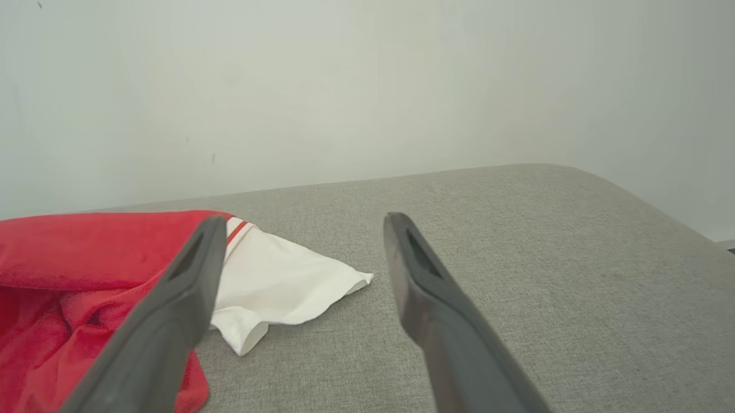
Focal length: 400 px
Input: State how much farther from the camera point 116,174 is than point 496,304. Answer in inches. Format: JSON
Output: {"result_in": 12.1}
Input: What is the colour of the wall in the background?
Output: White
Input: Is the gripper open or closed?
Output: It is open.
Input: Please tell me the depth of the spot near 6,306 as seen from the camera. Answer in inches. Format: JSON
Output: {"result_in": 8.4}
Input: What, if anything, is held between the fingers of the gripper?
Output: The gripper is not holding anything.
